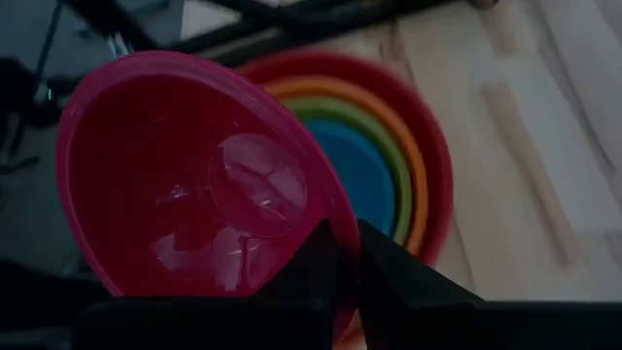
1. What's the z-distance of point (95, 166) from the camera, in mm?
129 mm
2. Point (475, 140) and point (95, 166): distance, in mm?
340 mm
3. What's the camera's distance to point (277, 189), in mm?
135 mm
4. Ranking point (108, 192) and point (475, 140) by distance from the camera, which comes out farther?
point (475, 140)
5. Depth reading at point (280, 186), in mm?
134 mm
6. Quick one: how much further out is point (534, 84) than point (145, 269), in mm?
200 mm
7. Checking: how far is point (534, 84) from point (277, 189), in mm?
347 mm
